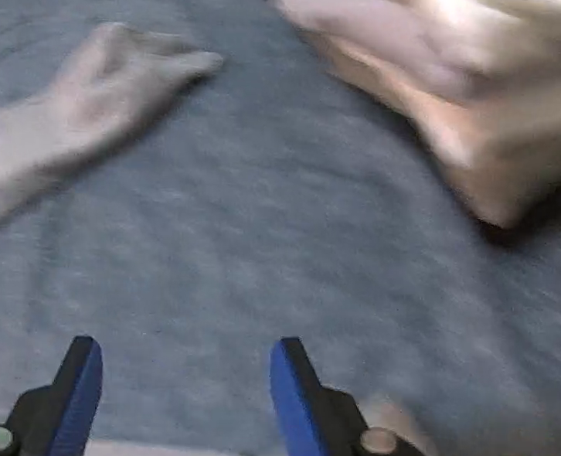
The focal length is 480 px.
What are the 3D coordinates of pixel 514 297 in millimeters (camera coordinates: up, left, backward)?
(-37, -130, -238)

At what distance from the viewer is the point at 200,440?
0.221 m

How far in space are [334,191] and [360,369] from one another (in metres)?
0.117

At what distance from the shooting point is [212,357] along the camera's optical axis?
0.249 metres

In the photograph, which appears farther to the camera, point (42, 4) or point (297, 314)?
point (42, 4)

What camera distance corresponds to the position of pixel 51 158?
0.358 metres

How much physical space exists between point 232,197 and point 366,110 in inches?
4.51

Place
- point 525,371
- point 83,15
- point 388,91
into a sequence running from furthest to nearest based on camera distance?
1. point 83,15
2. point 388,91
3. point 525,371

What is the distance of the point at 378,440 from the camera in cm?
7.7

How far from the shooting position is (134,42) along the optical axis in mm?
382

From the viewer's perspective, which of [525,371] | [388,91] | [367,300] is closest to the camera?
[525,371]

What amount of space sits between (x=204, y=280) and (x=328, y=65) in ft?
0.690

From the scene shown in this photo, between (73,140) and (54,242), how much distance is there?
0.095 meters

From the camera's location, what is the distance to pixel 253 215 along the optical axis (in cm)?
30.4

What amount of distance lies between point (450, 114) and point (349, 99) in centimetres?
15.4

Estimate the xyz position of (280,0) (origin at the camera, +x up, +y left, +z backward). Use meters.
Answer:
(0.181, -0.007, -0.352)

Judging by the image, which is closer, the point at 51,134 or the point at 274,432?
the point at 274,432

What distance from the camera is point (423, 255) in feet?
0.854

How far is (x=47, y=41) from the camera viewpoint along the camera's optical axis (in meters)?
0.504

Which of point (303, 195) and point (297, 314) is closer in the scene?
point (297, 314)

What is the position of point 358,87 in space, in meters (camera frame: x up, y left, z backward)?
(0.104, -0.062, -0.346)

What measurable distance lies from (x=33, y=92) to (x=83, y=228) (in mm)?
220

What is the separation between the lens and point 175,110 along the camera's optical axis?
382 millimetres
